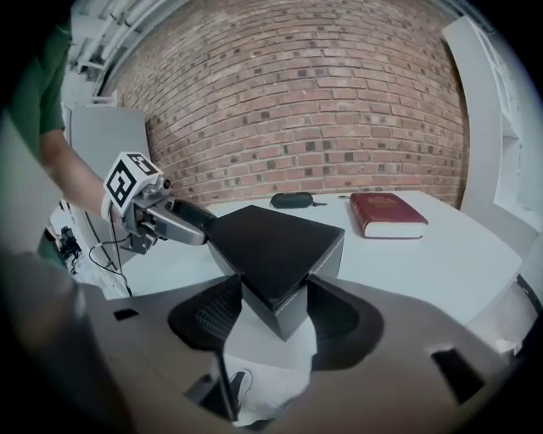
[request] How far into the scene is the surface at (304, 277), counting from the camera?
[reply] 3.7 inches
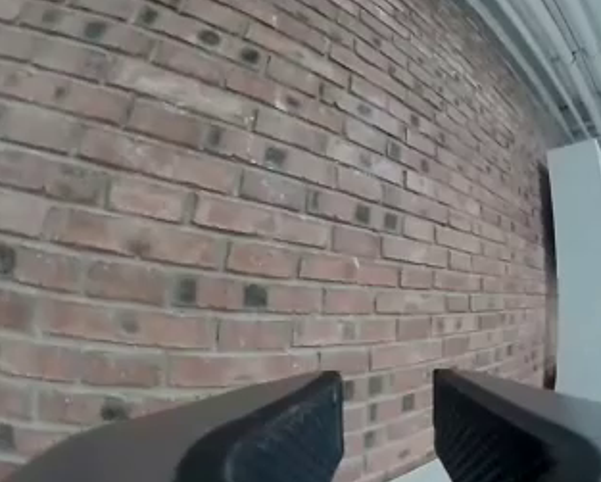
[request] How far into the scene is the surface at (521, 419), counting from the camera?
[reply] 2.0 inches
